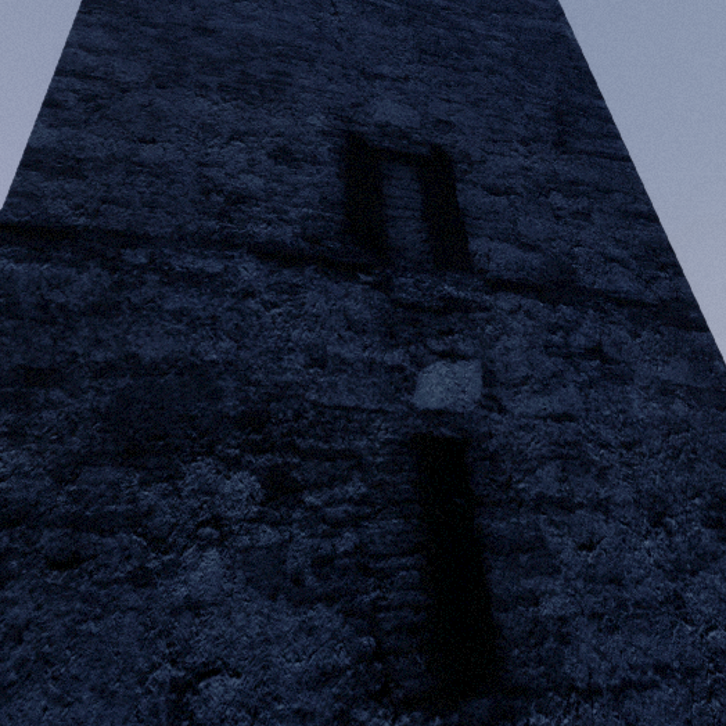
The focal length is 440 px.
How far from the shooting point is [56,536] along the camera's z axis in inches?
49.9

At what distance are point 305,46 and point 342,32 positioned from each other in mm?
328

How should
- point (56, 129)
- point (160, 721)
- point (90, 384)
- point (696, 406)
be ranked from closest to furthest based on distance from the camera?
point (160, 721), point (90, 384), point (56, 129), point (696, 406)

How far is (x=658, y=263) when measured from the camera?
2.60 m

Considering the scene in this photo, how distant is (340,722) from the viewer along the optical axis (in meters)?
1.28

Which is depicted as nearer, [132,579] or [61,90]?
[132,579]

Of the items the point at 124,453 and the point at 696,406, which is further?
the point at 696,406

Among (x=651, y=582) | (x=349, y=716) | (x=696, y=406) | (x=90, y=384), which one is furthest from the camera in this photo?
(x=696, y=406)

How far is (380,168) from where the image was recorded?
7.65ft

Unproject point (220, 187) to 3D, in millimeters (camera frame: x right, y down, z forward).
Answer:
(-657, -805, 1993)

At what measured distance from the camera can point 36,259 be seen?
1.61 metres

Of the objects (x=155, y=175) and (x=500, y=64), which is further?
(x=500, y=64)

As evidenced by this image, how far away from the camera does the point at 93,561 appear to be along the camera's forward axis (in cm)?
127

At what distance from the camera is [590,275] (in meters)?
2.41

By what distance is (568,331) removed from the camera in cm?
219

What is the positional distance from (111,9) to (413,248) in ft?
6.94

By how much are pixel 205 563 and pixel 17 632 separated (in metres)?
0.51

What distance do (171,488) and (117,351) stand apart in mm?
542

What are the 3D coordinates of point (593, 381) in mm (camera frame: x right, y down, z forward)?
(1042, 86, 2100)

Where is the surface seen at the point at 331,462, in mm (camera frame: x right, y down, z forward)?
(-118, 359, 1600)

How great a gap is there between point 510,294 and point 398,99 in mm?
1393

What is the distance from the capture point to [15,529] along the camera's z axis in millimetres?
1245

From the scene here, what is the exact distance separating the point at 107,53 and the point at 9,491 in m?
2.16
